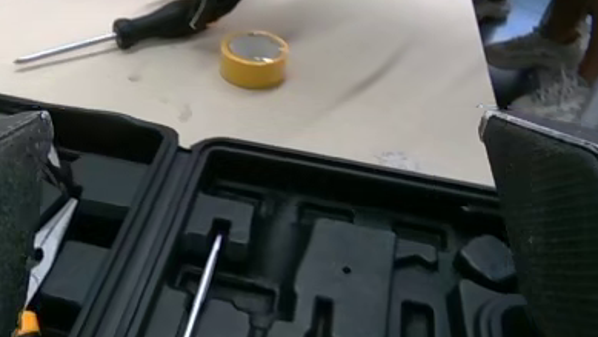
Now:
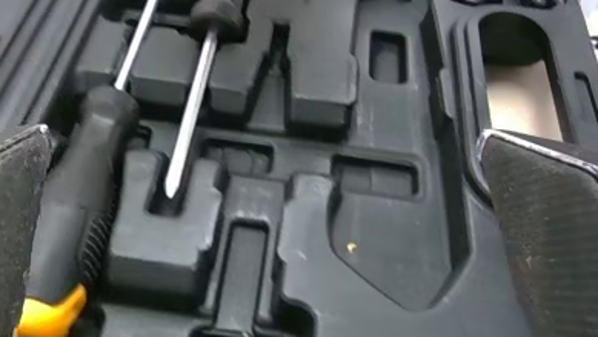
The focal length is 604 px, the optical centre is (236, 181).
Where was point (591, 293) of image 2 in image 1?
on the gripper
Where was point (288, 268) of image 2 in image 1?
out of view
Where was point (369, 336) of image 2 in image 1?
out of view
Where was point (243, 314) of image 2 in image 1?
out of view
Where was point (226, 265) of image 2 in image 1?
out of view
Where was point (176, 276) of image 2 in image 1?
out of view
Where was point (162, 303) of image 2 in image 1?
out of view
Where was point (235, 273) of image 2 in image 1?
out of view
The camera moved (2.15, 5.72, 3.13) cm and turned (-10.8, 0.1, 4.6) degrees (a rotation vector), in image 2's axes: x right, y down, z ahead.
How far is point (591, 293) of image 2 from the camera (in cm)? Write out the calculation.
Same point in image 1: it moves with the camera, so can't triangulate
Depth ~ 7.3 cm
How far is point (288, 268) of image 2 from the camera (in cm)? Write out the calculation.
Same point in image 1: out of view, so can't triangulate
Depth ~ 16.3 cm
